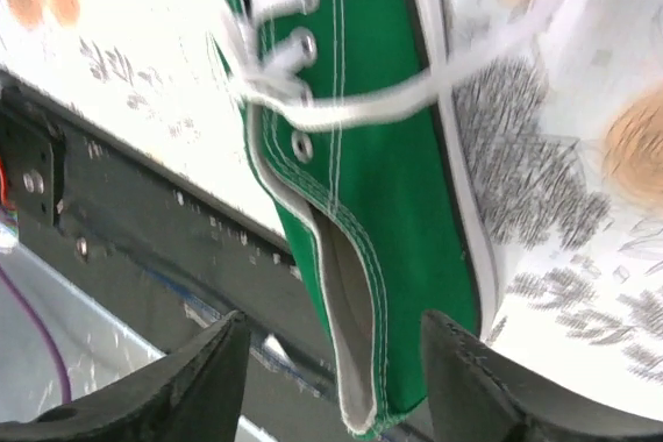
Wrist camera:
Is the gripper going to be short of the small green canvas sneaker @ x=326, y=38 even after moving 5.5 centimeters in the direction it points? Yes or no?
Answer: Yes
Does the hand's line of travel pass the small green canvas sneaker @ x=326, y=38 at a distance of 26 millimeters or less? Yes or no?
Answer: No
